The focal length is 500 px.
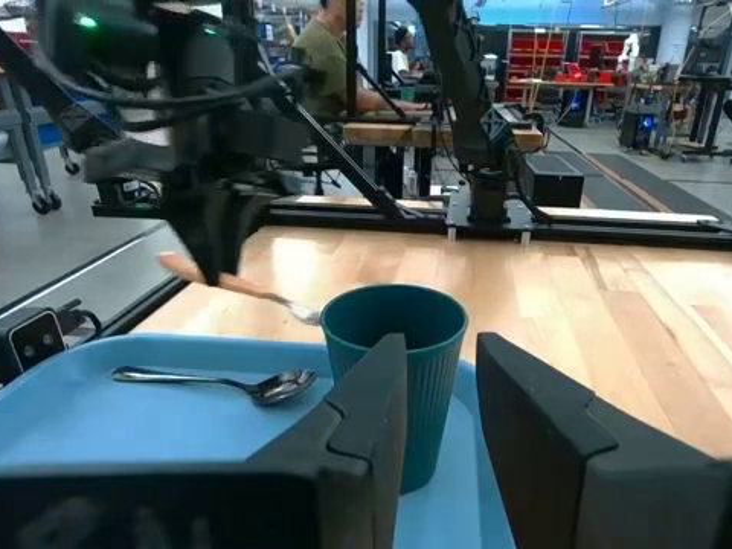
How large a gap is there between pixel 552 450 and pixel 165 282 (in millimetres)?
578

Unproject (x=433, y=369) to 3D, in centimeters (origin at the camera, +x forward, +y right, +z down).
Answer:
(25.2, 3.5, 4.9)

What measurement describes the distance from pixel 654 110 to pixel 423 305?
5.033 metres

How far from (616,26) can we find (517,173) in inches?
180.88

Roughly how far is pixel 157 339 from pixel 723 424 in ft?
1.461

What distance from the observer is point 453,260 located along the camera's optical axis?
25.39 inches

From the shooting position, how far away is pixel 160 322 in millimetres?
506

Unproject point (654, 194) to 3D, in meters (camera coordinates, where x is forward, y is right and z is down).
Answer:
(3.293, 2.017, -0.558)

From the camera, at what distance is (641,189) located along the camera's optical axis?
337.7cm

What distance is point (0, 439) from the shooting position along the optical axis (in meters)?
0.334

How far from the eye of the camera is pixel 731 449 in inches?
12.32

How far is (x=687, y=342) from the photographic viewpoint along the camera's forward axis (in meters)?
0.441

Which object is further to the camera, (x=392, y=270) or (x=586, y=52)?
(x=586, y=52)

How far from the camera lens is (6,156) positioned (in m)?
3.233

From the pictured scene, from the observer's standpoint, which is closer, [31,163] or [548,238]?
[548,238]

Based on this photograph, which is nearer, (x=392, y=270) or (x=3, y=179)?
(x=392, y=270)

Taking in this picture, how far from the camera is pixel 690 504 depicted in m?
0.040

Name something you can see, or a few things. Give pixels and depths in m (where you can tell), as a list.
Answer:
- fork [246,288]
- bench [632,328]: 0.468 m
- tray [52,427]: 0.354 m
- cup [436,389]: 0.263 m
